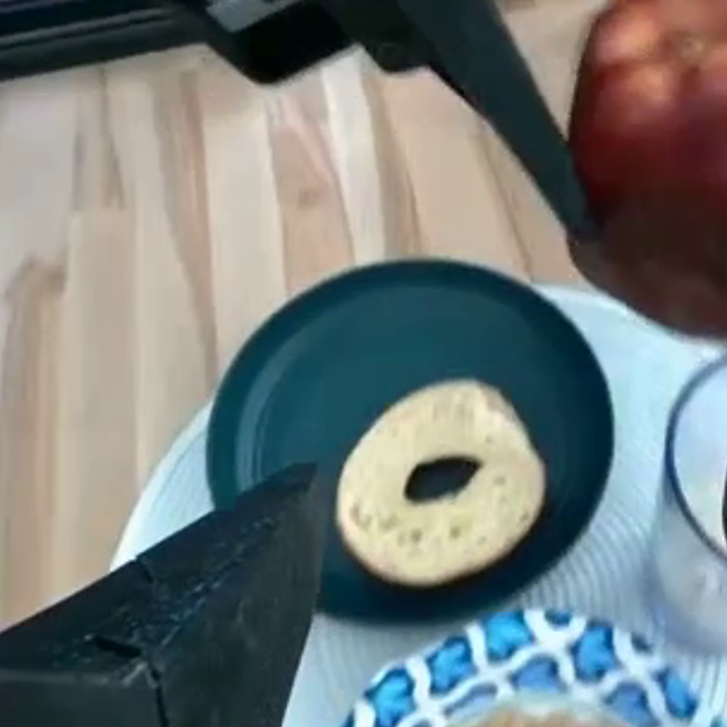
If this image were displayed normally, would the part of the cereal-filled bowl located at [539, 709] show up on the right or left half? Right.
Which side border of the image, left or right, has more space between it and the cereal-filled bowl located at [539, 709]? Left.
